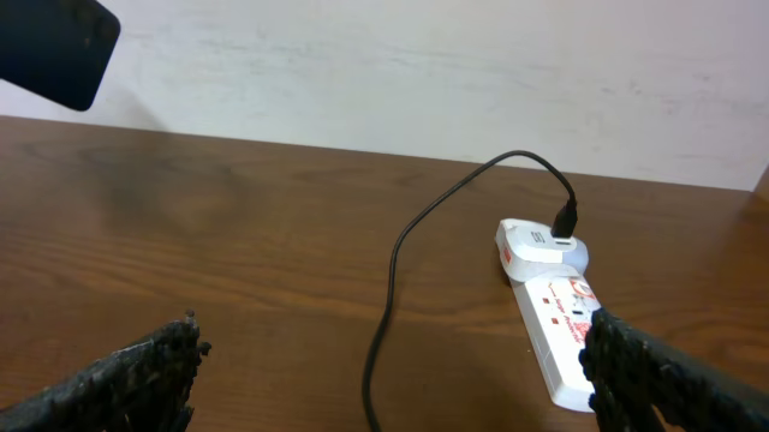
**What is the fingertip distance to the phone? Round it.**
11 inches

